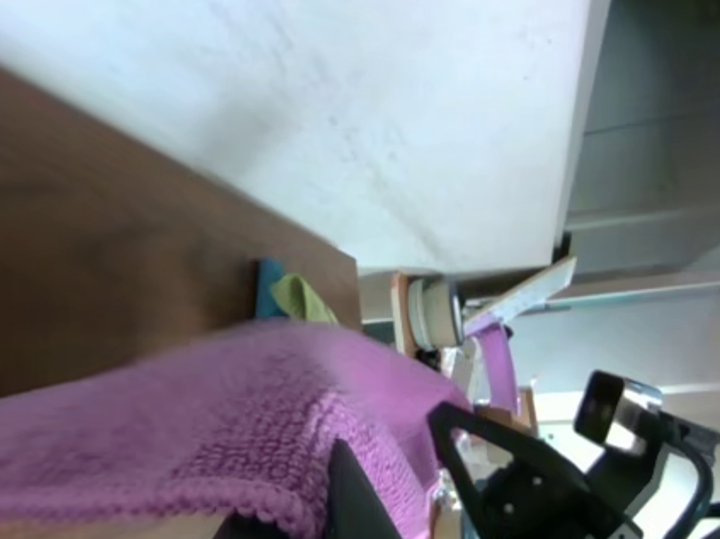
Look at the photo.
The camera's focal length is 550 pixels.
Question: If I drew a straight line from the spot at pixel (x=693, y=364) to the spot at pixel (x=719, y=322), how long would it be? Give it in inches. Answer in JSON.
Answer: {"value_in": 8.5}

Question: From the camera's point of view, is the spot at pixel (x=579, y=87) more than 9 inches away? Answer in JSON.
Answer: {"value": true}

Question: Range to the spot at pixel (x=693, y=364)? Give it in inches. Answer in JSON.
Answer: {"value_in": 102.1}

